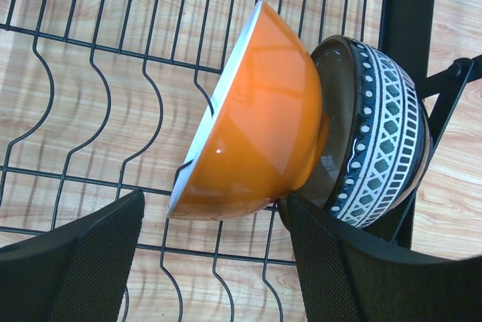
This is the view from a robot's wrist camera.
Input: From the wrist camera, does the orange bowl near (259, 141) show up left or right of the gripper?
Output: right
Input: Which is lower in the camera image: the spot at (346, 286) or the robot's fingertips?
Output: the spot at (346, 286)
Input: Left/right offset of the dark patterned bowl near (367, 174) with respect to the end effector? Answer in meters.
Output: 0.064 meters to the right
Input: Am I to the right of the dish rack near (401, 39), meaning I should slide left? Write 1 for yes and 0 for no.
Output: 0
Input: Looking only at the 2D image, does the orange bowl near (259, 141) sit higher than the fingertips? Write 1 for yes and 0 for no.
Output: 1
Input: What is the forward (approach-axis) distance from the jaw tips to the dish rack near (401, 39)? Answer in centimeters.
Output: 11.7 centimeters
